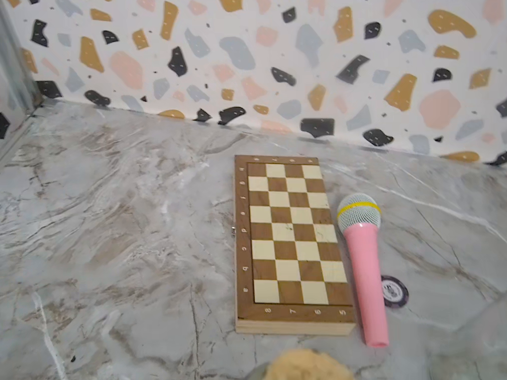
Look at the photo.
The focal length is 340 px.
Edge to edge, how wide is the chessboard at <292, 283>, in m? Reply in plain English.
In reality, the chessboard at <292, 283> is 0.118m wide.
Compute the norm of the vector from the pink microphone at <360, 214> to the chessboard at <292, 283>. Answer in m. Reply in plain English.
As the crow flies, the pink microphone at <360, 214> to the chessboard at <292, 283> is 0.120m.
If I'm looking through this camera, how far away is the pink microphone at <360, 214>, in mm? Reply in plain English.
The distance between the lens and the pink microphone at <360, 214> is 400mm.
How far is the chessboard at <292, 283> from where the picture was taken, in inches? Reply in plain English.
From where the picture was taken, the chessboard at <292, 283> is about 14.3in away.
